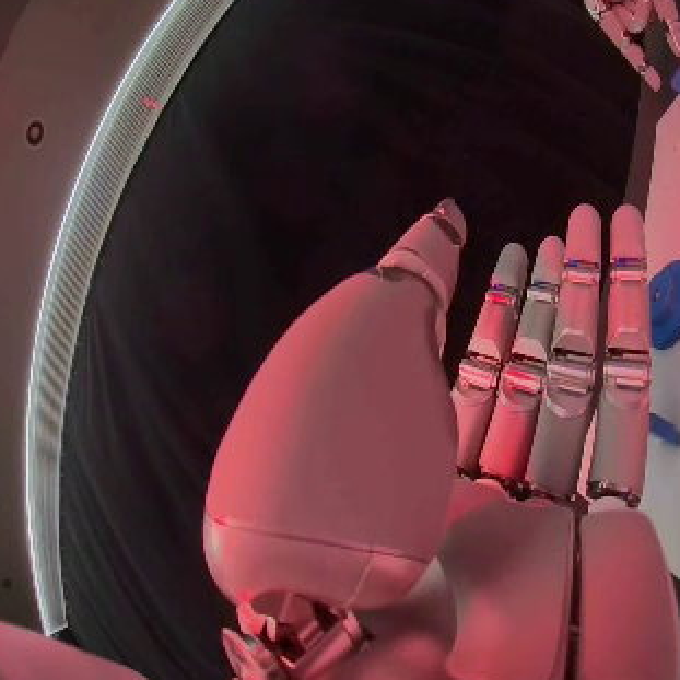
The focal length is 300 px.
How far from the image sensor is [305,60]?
74.1 cm

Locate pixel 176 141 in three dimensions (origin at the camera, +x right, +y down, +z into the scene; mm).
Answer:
(-621, -537, 915)

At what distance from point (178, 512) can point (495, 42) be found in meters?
1.323

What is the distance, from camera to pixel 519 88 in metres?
0.509

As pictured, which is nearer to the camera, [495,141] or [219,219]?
[495,141]

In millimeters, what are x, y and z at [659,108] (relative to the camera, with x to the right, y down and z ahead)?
(420, -254, 189)

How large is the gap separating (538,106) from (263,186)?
2.299 feet

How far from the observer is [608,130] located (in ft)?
1.379

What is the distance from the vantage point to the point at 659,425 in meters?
0.107

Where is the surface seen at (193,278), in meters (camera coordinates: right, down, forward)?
(-0.405, -0.123, 0.775)

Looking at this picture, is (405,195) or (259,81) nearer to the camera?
(405,195)

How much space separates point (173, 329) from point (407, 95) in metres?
0.781

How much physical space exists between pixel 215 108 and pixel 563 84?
1050 mm

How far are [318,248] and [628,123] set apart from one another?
0.806 meters

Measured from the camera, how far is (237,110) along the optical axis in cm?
81.1

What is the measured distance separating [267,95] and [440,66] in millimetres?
506

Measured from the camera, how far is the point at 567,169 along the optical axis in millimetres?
460

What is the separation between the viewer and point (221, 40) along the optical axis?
0.931 metres

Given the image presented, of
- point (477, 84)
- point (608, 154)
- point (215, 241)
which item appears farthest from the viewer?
point (215, 241)

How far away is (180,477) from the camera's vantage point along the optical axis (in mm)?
746

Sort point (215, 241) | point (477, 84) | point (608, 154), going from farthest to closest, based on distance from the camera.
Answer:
point (215, 241), point (477, 84), point (608, 154)

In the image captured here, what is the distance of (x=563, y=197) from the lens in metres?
0.462
